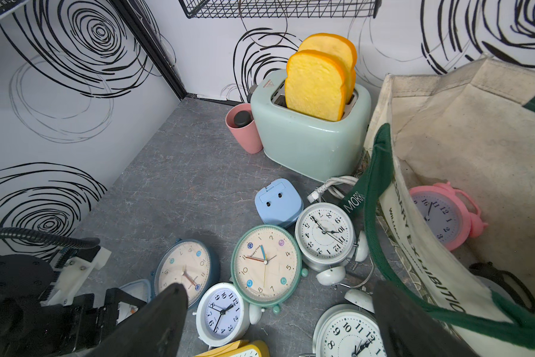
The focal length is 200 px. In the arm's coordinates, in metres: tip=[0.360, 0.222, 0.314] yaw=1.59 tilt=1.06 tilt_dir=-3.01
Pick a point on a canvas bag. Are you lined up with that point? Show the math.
Canvas bag: pixel (444, 122)
Going straight down, the gripper lands at: (315, 313)
Error right in the image ~ 0.236 m
Error up in the image ~ 0.238 m
Image right, in the arm's axes = (cos(yaw), sin(yaw)) = (cos(1.59), sin(1.59)) = (-0.019, 1.000)
Image up, in the arm's axes = (-sin(yaw), cos(yaw)) = (-1.000, -0.019)
Move = error right * image right + error up * image up = 0.236 * (-0.019, 1.000) + 0.238 * (-1.000, -0.019) = (-0.242, 0.231) m
Goal = tip + move = (0.360, 0.222) + (-0.242, 0.231) = (0.118, 0.453) m
Length of the move = sqrt((-0.242)**2 + 0.231**2) = 0.335 m
Lined up (within 0.02 m)? 0.335 >= 0.02, so no
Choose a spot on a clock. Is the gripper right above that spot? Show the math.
Clock: pixel (452, 223)
Going straight down, the gripper lands at: (315, 313)
Error right in the image ~ 0.234 m
Error up in the image ~ 0.112 m
Image right, in the arm's axes = (cos(yaw), sin(yaw)) = (cos(1.59), sin(1.59)) = (-0.019, 1.000)
Image up, in the arm's axes = (-sin(yaw), cos(yaw)) = (-1.000, -0.019)
Move = error right * image right + error up * image up = 0.234 * (-0.019, 1.000) + 0.112 * (-1.000, -0.019) = (-0.116, 0.232) m
Goal = tip + move = (0.360, 0.222) + (-0.116, 0.232) = (0.244, 0.454) m
Length of the move = sqrt((-0.116)**2 + 0.232**2) = 0.259 m
Lined up (within 0.02 m)? 0.259 >= 0.02, so no
